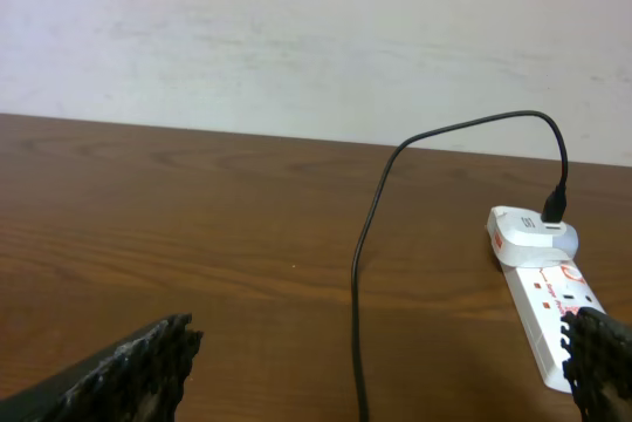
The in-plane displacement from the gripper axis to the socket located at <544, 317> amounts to 134 millimetres to the right and 128 millimetres down.
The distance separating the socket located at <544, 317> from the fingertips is 247 millimetres.
